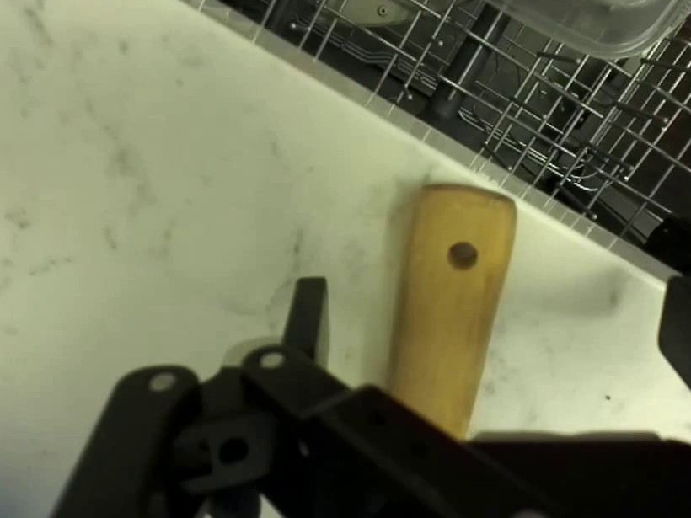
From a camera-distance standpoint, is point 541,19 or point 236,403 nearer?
point 236,403

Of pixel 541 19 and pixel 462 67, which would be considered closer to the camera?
pixel 541 19

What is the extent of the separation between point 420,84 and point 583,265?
38.0 cm

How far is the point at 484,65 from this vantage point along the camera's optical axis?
1.652 feet

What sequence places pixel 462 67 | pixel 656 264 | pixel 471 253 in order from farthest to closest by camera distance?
1. pixel 462 67
2. pixel 656 264
3. pixel 471 253

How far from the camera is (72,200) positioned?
0.167 metres

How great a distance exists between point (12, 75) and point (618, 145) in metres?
0.516

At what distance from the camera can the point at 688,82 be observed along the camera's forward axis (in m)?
0.530

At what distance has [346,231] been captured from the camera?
167mm

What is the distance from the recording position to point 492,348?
180mm

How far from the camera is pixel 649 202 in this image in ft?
1.798

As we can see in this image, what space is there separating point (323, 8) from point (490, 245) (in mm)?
416

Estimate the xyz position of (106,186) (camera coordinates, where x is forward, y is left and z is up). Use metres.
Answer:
(0.165, 0.062, 0.019)

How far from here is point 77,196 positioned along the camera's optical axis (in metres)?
0.167

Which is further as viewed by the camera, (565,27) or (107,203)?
(565,27)

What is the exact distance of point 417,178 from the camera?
161mm

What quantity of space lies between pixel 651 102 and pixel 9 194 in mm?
522

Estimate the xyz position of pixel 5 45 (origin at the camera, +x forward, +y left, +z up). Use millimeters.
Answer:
(153, 82, 52)

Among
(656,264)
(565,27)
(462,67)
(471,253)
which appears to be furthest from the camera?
(462,67)

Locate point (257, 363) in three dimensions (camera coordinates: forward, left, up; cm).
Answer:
(11.5, 1.6, -1.9)

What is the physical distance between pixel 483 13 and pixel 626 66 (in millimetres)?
142

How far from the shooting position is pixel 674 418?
0.608 feet

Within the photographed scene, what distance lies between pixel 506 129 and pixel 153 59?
415mm
